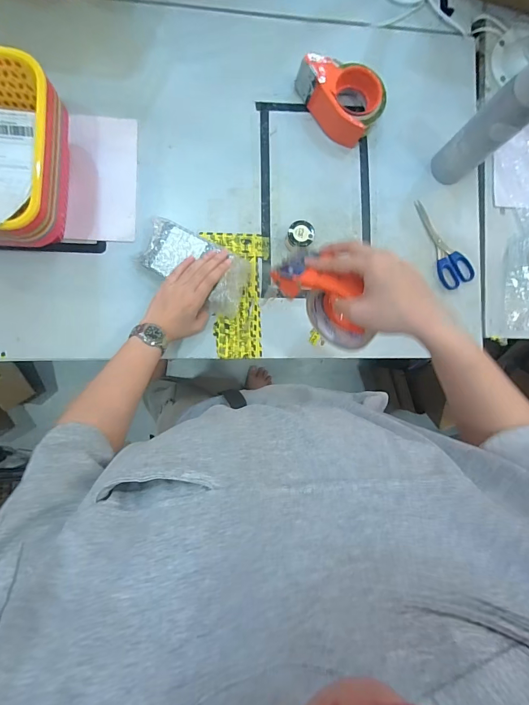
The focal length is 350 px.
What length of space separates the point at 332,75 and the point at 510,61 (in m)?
0.361

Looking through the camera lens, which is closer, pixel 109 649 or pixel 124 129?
pixel 109 649

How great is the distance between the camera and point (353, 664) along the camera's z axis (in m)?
0.141

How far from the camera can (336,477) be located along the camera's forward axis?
232mm

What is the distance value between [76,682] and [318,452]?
0.174m

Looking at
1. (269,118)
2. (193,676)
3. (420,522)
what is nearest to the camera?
(193,676)

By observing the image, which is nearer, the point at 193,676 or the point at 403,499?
the point at 193,676

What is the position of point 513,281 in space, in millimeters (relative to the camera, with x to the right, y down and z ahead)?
(462, -132, 651)

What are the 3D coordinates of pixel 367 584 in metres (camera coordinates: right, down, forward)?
(0.050, 0.113, 0.171)

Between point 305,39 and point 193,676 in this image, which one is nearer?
point 193,676

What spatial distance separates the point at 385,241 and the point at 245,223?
0.823 ft

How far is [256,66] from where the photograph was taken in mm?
616

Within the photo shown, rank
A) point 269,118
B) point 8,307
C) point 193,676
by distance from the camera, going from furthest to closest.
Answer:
1. point 269,118
2. point 8,307
3. point 193,676

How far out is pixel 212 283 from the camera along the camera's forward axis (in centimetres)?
52.5

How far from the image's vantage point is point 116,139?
0.584m

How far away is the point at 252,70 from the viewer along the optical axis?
2.017 feet

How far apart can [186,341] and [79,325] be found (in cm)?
18.0

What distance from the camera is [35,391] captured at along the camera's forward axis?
122.0 cm

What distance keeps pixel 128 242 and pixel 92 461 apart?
39.3cm

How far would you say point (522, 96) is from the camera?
1.505ft

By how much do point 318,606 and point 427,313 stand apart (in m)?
0.253

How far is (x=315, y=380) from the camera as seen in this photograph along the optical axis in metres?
1.345

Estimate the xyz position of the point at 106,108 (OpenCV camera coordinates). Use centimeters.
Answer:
(-26.3, -40.6, 58.5)
